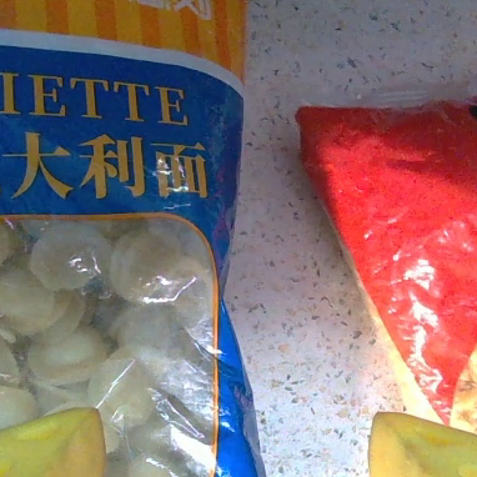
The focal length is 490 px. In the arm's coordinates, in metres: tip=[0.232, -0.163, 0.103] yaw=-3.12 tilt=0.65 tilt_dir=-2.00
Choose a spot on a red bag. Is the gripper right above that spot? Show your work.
Red bag: at (466, 235)
Spot straight below the gripper: (185, 397)
Offset right in the picture ≈ 0.089 m
Offset up in the picture ≈ 0.048 m
Picture right, in the arm's axes = (cos(yaw), sin(yaw)) = (cos(-3.12), sin(-3.12)) = (-1.000, -0.022)
Picture up, in the arm's axes = (-sin(yaw), cos(yaw)) = (0.022, -1.000)
Move = offset right · picture right + offset up · picture up = 0.089 · (-1.000, -0.022) + 0.048 · (0.022, -1.000) = (-0.088, -0.050) m
Target = tip + move = (0.232, -0.163) + (-0.088, -0.050) = (0.144, -0.213) m
Distance to move = √((-0.088)² + (-0.050)²) = 0.101 m
Lined up (within 0.02 m)? 0.101 ≥ 0.02, so no
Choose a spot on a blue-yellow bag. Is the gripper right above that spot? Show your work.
Blue-yellow bag: at (16, 210)
Spot straight below the gripper: (185, 397)
Offset right in the picture ≈ -0.045 m
Offset up in the picture ≈ 0.049 m
Picture right, in the arm's axes = (cos(yaw), sin(yaw)) = (cos(-3.12), sin(-3.12)) = (-1.000, -0.022)
Picture up, in the arm's axes = (-sin(yaw), cos(yaw)) = (0.022, -1.000)
Move = offset right · picture right + offset up · picture up = -0.045 · (-1.000, -0.022) + 0.049 · (0.022, -1.000) = (0.046, -0.048) m
Target = tip + move = (0.232, -0.163) + (0.046, -0.048) = (0.278, -0.211) m
Distance to move = √(0.046² + (-0.048)²) = 0.066 m
Lined up (within 0.02 m)? 0.066 ≥ 0.02, so no
